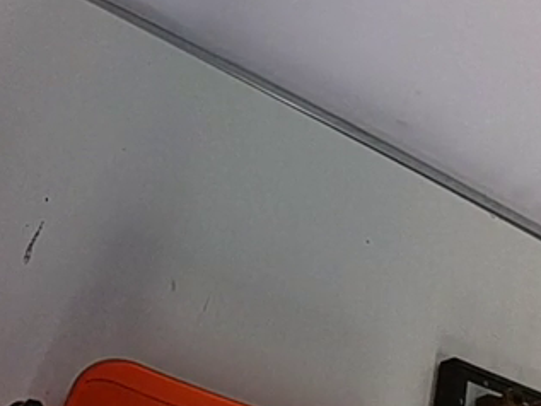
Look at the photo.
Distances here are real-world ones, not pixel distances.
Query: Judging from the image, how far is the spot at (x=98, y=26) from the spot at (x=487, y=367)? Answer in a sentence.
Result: The straight-line distance between the spot at (x=98, y=26) and the spot at (x=487, y=367) is 375 mm.
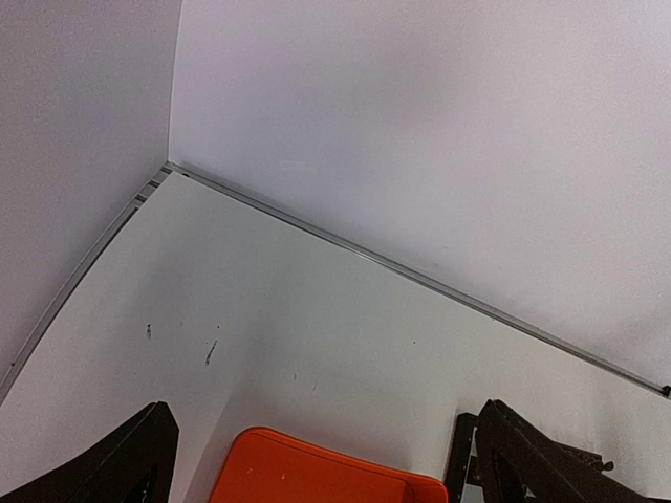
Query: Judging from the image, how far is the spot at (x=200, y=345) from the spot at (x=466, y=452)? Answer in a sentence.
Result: The straight-line distance between the spot at (x=200, y=345) and the spot at (x=466, y=452) is 291 mm.
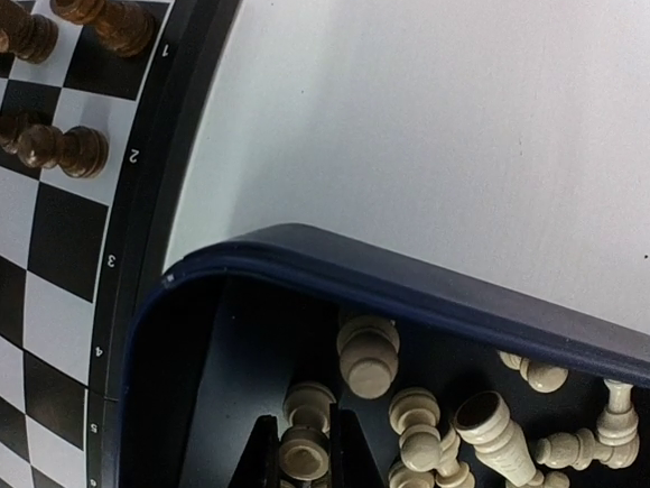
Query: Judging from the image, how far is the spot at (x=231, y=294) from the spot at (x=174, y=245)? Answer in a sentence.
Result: The straight-line distance between the spot at (x=231, y=294) and the spot at (x=174, y=245) is 24 mm.
